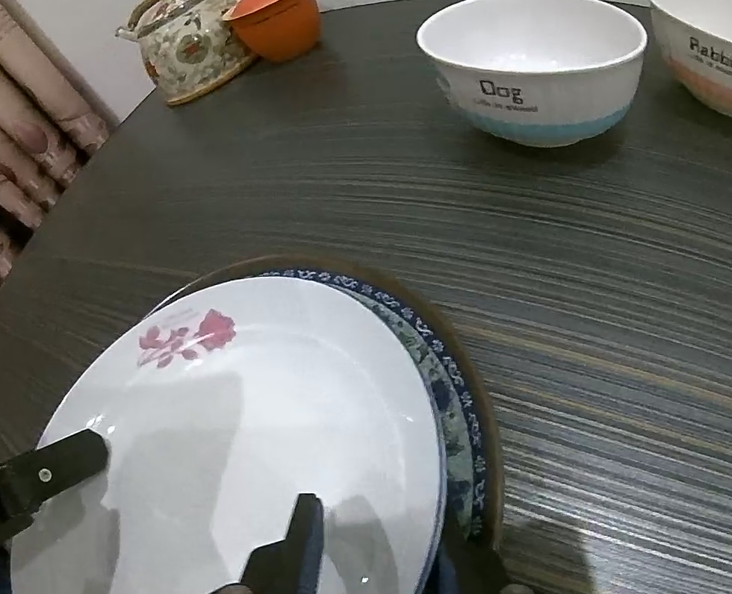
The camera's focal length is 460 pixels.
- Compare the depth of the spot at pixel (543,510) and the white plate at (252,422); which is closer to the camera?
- the spot at pixel (543,510)
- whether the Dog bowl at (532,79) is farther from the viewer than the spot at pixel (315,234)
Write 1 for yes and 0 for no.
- 0
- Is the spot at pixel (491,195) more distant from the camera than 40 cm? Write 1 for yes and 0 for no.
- 0
